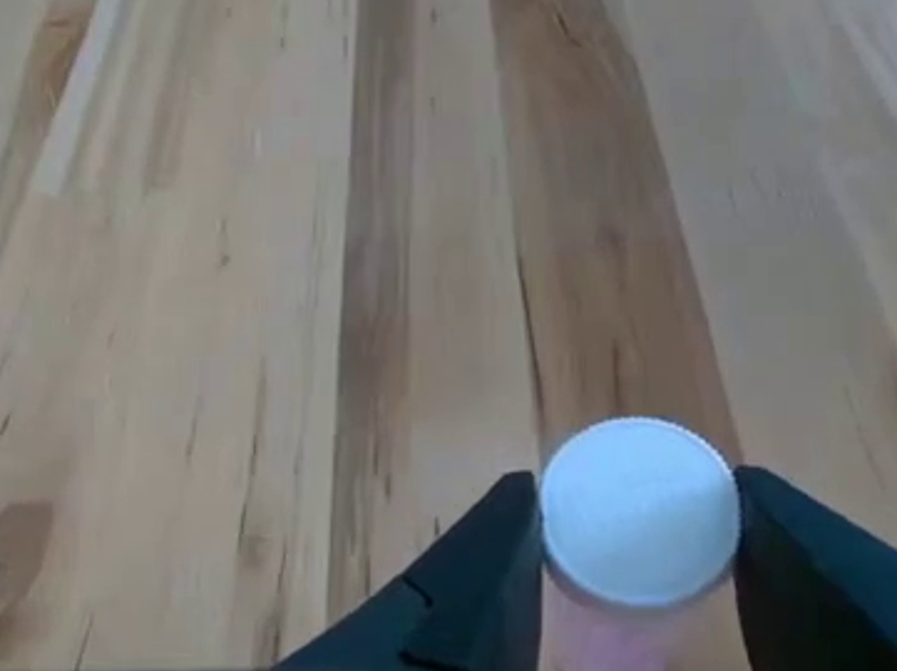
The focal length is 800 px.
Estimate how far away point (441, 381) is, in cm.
18.5
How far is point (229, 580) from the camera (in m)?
0.159
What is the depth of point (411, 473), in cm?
17.2
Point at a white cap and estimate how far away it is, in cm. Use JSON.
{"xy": [639, 488], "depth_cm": 10.1}
